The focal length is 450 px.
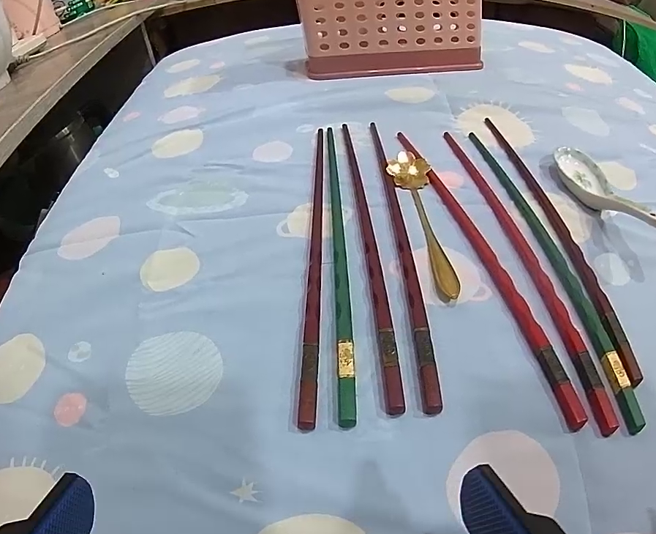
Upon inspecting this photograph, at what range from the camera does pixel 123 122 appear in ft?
1.35

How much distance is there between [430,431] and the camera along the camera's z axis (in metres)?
0.17

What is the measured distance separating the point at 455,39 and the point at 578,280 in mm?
305

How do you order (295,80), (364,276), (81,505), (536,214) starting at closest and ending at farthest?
(81,505), (364,276), (536,214), (295,80)

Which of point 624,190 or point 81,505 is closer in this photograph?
point 81,505

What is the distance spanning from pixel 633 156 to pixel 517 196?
0.15m

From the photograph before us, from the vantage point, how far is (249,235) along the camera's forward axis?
0.855ft

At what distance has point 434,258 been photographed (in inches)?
9.21

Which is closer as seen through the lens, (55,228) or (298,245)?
(298,245)

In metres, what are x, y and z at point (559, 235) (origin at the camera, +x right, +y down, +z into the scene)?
(0.137, -0.023, 0.242)

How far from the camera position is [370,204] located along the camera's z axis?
0.27m

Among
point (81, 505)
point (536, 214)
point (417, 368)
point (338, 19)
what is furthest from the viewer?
point (338, 19)

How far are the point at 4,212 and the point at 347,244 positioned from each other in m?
0.65

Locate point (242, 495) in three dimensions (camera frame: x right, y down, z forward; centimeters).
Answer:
(-3.2, 8.7, 15.4)

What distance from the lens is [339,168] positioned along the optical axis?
0.30 metres

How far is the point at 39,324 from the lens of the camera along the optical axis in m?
0.23

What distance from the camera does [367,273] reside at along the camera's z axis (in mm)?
231

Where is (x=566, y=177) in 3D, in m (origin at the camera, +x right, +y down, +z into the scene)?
(0.163, -0.066, 0.274)

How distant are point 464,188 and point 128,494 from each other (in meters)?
0.25

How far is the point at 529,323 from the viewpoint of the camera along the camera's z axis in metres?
0.20

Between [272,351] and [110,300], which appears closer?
[272,351]

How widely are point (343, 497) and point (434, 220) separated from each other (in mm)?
164

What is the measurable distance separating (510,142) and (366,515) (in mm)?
282
